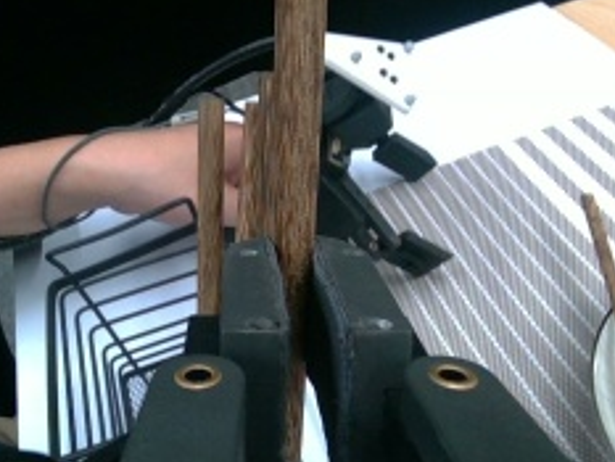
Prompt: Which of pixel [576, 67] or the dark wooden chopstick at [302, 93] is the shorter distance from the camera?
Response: dark wooden chopstick at [302, 93]

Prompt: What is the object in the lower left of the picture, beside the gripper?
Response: It is a black wire rack or basket.

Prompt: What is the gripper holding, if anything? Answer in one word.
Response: Stick

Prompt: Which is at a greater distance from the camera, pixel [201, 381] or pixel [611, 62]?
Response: pixel [611, 62]

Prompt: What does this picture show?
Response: A gripper's dark jaws are closed around a brown wooden stick above a table with a black wire rack, a striped mat and another gripper device, while a person's arm reaches in from the left.

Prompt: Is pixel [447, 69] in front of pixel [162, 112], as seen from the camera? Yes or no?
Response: No.

